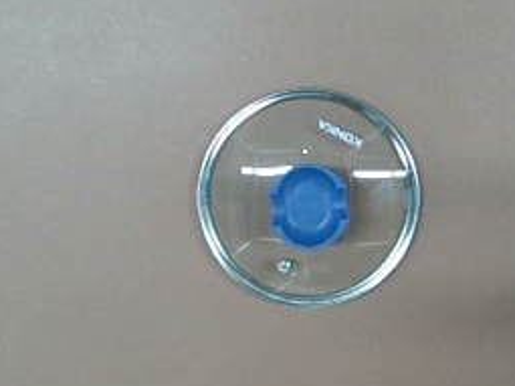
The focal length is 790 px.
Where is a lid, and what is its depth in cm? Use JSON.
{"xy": [310, 186], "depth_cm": 56.1}
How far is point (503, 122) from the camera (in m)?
0.61
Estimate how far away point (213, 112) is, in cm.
61.0
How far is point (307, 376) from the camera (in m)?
0.65
